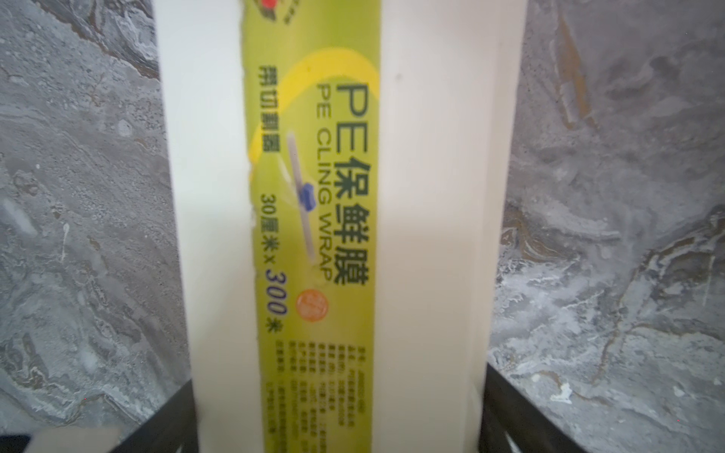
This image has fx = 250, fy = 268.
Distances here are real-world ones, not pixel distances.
Question: What distance is there between point column 528, row 188 and point column 544, row 43?
Answer: about 0.068 m

Question: the depth at the yellow-green label seen at column 314, row 197?
Answer: about 0.058 m

